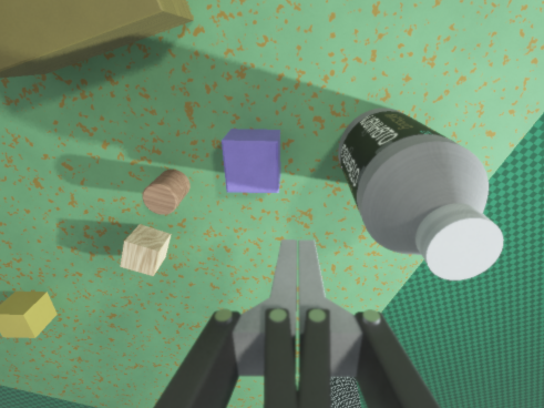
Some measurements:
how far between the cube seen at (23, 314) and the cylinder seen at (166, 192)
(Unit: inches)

around 8.2 in

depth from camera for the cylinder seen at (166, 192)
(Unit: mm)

around 238 mm

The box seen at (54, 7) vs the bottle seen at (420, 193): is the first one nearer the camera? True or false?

false

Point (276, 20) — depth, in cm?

around 21.3 cm

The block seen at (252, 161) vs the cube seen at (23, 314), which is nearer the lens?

the block

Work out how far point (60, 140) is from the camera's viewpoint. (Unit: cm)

around 26.3 cm

